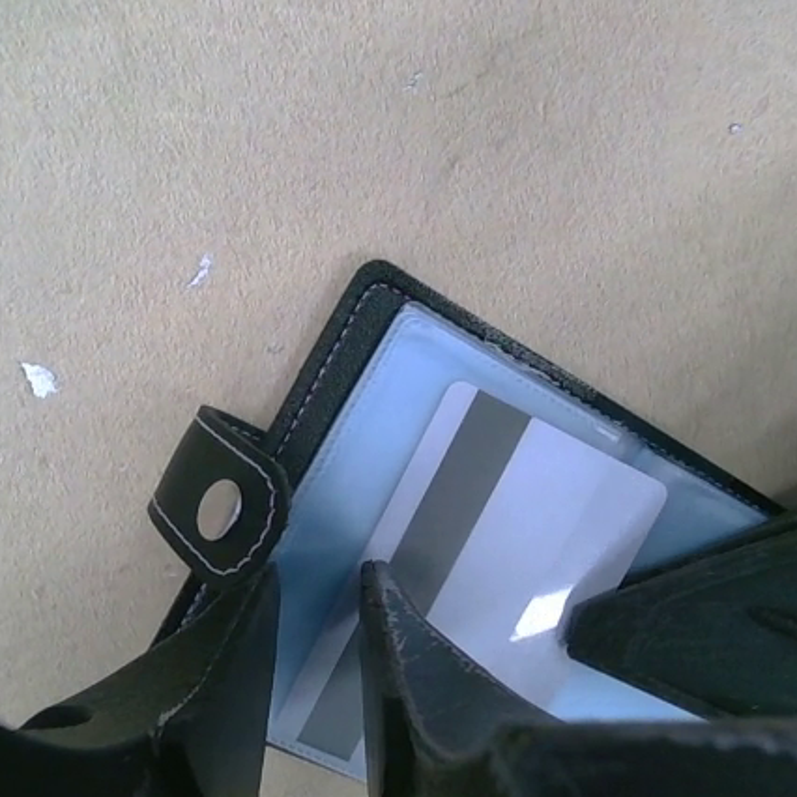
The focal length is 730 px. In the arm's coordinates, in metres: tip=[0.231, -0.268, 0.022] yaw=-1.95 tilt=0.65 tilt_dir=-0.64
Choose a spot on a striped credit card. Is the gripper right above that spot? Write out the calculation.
Striped credit card: at (511, 522)
Going straight down, the gripper lands at: (314, 571)
Gap right in the image ≈ 0.042 m
Gap up in the image ≈ 0.009 m
Image right, in the arm's axes = (cos(yaw), sin(yaw)) = (cos(-1.95), sin(-1.95)) = (-0.370, -0.929)
Image up, in the arm's axes = (-sin(yaw), cos(yaw)) = (0.929, -0.370)
Move = gap right × image right + gap up × image up = 0.042 × (-0.370, -0.929) + 0.009 × (0.929, -0.370) = (-0.007, -0.042) m
New position = tip + move = (0.231, -0.268) + (-0.007, -0.042) = (0.224, -0.310) m
Distance to move = √((-0.007)² + (-0.042)²) = 0.043 m
Lined up (within 0.02 m)? 0.043 ≥ 0.02, so no
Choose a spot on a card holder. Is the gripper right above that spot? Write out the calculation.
Card holder: at (317, 476)
Going straight down, the gripper lands at: (314, 571)
Gap right in the image ≈ 0.000 m
Gap up in the image ≈ 0.021 m
Image right, in the arm's axes = (cos(yaw), sin(yaw)) = (cos(-1.95), sin(-1.95)) = (-0.370, -0.929)
Image up, in the arm's axes = (-sin(yaw), cos(yaw)) = (0.929, -0.370)
Move = gap right × image right + gap up × image up = 0.000 × (-0.370, -0.929) + 0.021 × (0.929, -0.370) = (0.020, -0.008) m
New position = tip + move = (0.231, -0.268) + (0.020, -0.008) = (0.251, -0.276) m
Distance to move = √(0.020² + (-0.008)²) = 0.022 m
Lined up (within 0.02 m)? 0.022 ≥ 0.02, so no
